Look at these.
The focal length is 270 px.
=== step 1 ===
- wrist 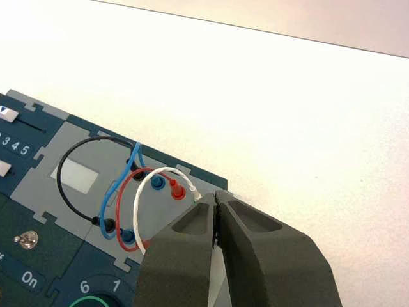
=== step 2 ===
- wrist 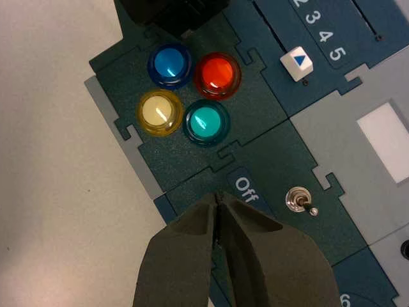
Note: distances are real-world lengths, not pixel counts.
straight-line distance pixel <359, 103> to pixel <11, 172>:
32.9 cm.
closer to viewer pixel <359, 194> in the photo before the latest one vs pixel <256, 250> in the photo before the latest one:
Pixel <256, 250> in the photo before the latest one.
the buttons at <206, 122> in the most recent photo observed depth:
17.7 cm.
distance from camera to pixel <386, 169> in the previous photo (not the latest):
34.2 cm.
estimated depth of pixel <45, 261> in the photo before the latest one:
24.8 cm.
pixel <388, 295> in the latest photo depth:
17.8 cm.
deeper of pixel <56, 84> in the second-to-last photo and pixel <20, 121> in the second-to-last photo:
Pixel <56, 84> in the second-to-last photo.
